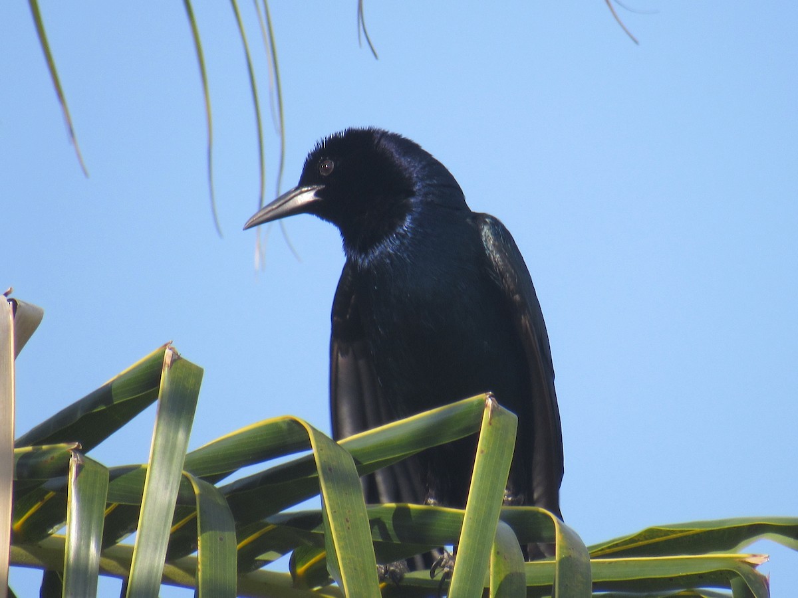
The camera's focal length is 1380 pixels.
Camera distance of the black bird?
Approx. 59.7 cm.
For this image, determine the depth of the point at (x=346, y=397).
Approx. 63.9 cm.
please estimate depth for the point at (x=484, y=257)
Approx. 61.3 cm.
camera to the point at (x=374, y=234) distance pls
Approx. 63.3 cm.
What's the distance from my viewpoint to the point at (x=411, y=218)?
Approx. 62.7 cm.
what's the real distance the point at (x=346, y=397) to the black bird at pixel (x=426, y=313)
Approx. 6.8 cm.
